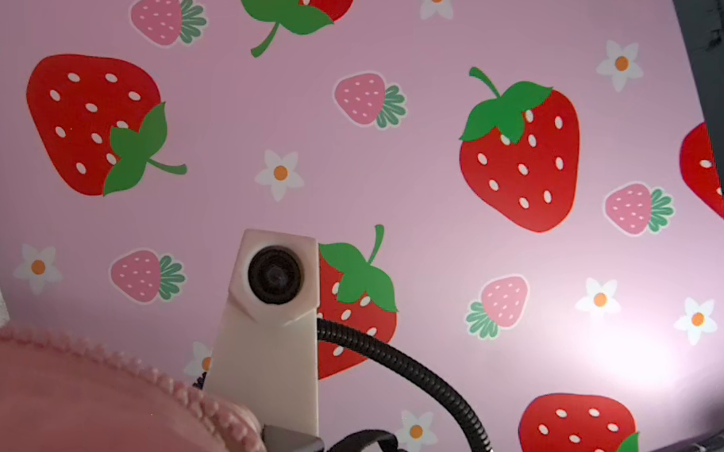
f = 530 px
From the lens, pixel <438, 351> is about 30.7 inches away.
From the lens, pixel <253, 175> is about 27.0 inches away.
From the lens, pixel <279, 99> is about 26.9 inches away.
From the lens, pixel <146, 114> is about 25.1 inches away.
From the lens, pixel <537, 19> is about 30.2 inches away.
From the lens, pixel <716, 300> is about 34.7 inches away.
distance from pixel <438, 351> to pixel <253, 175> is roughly 13.3 inches
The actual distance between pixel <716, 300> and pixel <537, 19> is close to 17.6 inches.
